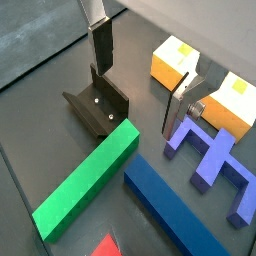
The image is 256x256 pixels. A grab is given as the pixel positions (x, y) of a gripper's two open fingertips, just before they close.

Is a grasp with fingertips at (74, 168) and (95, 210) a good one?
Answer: Yes

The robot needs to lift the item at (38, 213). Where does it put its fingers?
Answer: [[82, 156], [110, 198]]

